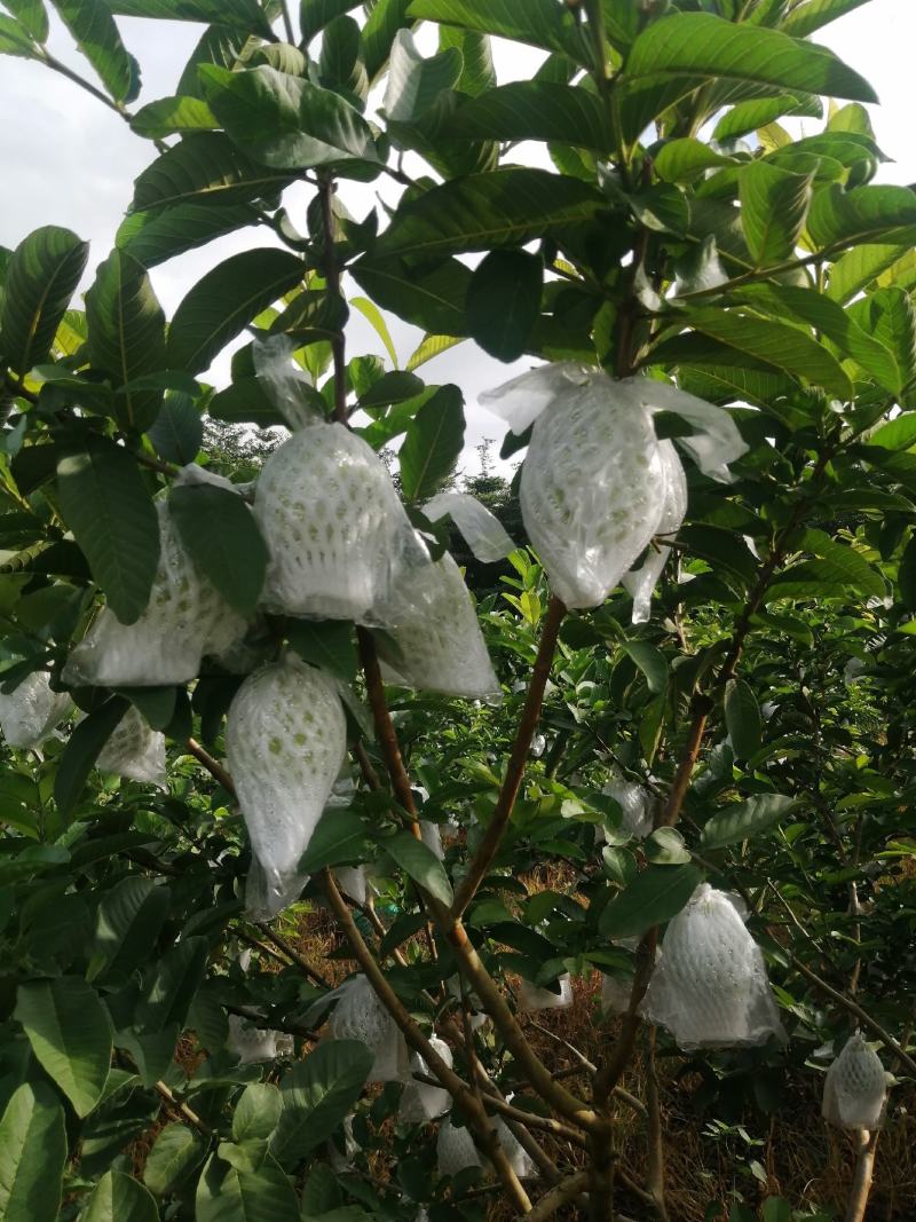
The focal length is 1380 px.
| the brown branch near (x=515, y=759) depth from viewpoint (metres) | 0.974 |
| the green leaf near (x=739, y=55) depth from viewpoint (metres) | 0.767 |
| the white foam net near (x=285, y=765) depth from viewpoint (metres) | 0.883 |
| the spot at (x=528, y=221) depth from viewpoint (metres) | 0.852 |
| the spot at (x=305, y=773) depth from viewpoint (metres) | 0.892 |
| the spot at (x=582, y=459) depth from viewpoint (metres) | 0.872 |
